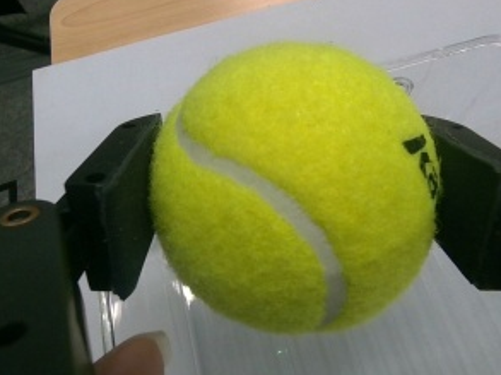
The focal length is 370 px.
the tennis ball at 294,185 width ... 6.7 centimetres
depth at the tennis ball at 294,185 ... 7.2 centimetres
